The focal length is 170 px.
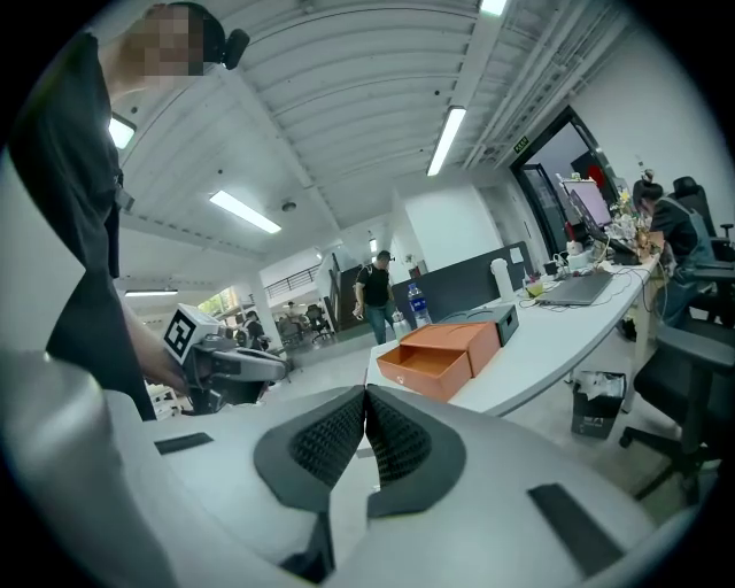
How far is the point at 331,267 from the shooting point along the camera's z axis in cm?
426.0

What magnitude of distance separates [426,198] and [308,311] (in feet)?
11.332

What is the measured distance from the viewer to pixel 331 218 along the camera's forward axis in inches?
120.75

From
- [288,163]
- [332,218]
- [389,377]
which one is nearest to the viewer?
[389,377]

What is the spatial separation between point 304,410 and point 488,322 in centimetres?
44.2

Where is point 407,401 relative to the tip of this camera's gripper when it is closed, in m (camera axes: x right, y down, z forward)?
(0.028, 0.003, -0.023)

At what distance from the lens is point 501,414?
212 millimetres

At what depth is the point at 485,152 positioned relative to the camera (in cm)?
216.1

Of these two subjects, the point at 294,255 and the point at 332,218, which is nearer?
the point at 332,218

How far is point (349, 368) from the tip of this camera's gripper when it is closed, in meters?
3.044

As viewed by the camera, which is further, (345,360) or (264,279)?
(264,279)

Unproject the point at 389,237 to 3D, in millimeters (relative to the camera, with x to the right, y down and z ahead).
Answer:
(535, -1415, 3967)

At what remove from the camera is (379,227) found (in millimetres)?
3964

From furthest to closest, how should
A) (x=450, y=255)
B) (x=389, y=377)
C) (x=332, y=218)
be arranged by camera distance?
(x=332, y=218)
(x=450, y=255)
(x=389, y=377)

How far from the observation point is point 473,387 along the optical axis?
0.927 feet

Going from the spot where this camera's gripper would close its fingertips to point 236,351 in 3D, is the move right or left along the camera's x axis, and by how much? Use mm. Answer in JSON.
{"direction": "left", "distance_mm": 184}

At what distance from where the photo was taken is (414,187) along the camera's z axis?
2.524 metres

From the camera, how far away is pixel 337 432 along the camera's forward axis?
0.072 meters

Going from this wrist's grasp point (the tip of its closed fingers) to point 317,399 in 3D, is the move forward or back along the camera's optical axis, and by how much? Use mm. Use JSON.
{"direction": "back", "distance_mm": 22}

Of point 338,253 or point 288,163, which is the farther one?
point 338,253

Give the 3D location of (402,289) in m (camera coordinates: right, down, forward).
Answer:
(0.152, -0.029, 0.739)

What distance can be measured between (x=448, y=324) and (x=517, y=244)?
2.307ft

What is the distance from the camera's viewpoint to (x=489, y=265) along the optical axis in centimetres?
74.9

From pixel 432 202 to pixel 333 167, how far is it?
5.289 feet

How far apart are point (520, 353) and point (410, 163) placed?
2.963m

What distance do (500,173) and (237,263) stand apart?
5.924 metres

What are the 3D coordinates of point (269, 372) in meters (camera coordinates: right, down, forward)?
(-0.130, 0.101, 0.202)
